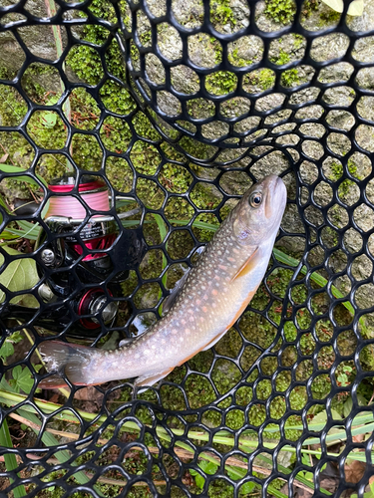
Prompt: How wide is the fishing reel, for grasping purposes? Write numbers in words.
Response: sixty-eight millimetres

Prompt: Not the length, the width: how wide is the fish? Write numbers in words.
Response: forty-three millimetres

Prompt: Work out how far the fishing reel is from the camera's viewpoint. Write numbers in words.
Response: three hundred thirty-four millimetres

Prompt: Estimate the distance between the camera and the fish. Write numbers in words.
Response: three hundred twenty-three millimetres

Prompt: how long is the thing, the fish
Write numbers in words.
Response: two hundred millimetres

